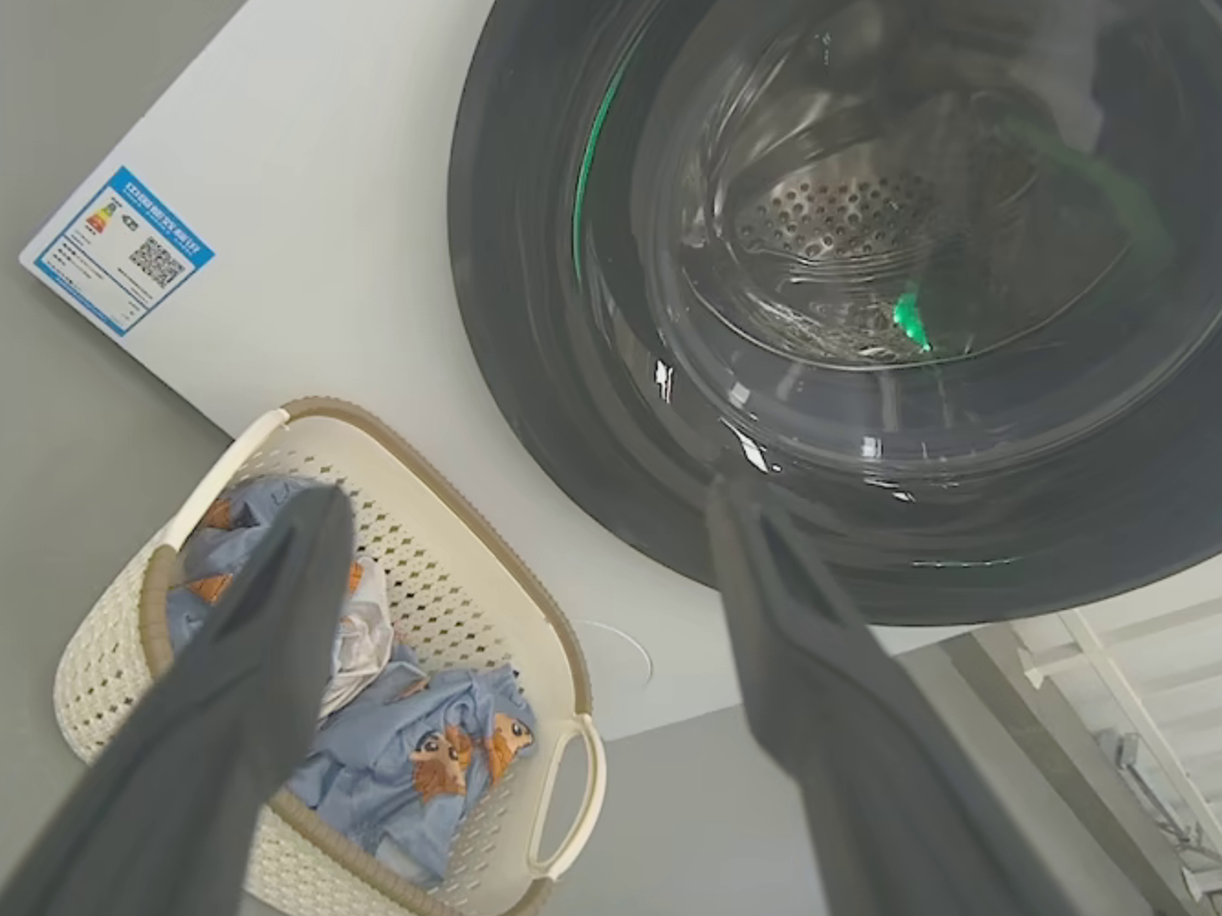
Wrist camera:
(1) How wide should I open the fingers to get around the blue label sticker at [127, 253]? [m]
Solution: 0.063 meters or so.
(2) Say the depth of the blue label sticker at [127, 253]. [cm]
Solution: Estimated at 49.8 centimeters.
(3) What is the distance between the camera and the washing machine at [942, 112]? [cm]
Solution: I'd estimate 43.5 centimeters.
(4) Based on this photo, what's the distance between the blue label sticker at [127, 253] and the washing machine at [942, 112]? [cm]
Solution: roughly 43.4 centimeters
